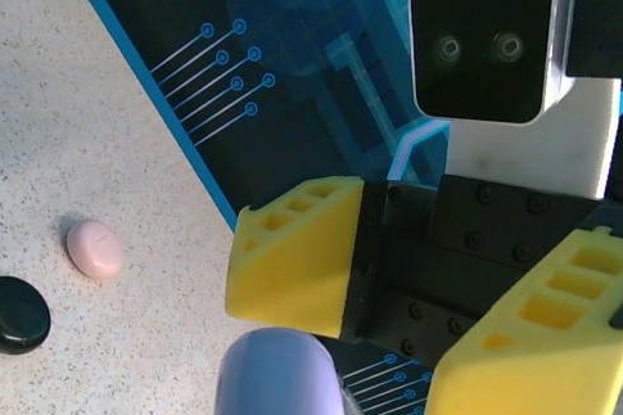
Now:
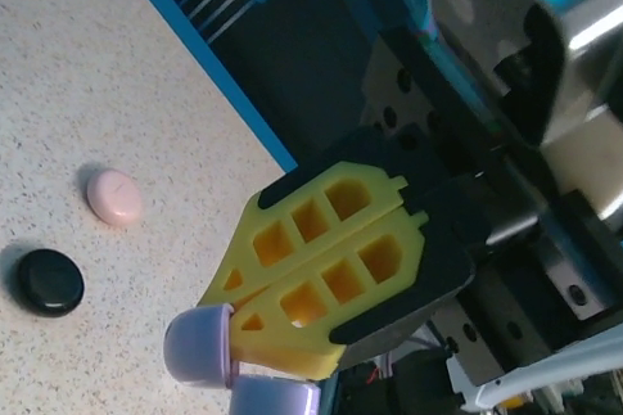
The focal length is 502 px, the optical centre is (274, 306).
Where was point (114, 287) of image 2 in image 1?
[80, 339]
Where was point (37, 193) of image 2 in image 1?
[15, 226]
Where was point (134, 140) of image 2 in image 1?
[119, 205]
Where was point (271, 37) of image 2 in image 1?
[256, 147]
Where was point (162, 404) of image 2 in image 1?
out of view
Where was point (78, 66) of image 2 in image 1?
[76, 128]
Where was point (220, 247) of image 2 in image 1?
[192, 324]
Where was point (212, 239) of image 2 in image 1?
[185, 315]
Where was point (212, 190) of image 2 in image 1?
[189, 269]
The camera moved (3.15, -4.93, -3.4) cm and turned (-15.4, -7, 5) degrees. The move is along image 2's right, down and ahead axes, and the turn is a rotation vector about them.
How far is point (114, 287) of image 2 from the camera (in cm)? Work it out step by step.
Match in image 1: (80, 339)
Lens distortion: small
Without the rotation = (80, 339) rotated by (15.4, 7, -5) degrees = (143, 218)
Parallax in y = 218 - 287 = -69 px
Pixels from centre = 218 - 306 = -88 px
Depth = (focal length * move down - pixels from centre * move ahead) / parallax = (502 * (-4.93) - (-88) * (-3.4)) / (-69) = (-2474.86 - 299.2) / (-69) = -2774.06 / (-69) = 40.2 cm
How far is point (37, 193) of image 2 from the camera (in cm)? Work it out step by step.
Match in image 1: (15, 226)
Lens distortion: small
Without the rotation = (15, 226) rotated by (15.4, 7, -5) degrees = (61, 108)
Parallax in y = 108 - 193 = -85 px
Pixels from centre = 108 - 306 = -198 px
Depth = (focal length * move down - pixels from centre * move ahead) / parallax = (502 * (-4.93) - (-198) * (-3.4)) / (-85) = (-2474.86 - 673.2) / (-85) = -3148.06 / (-85) = 37.0 cm
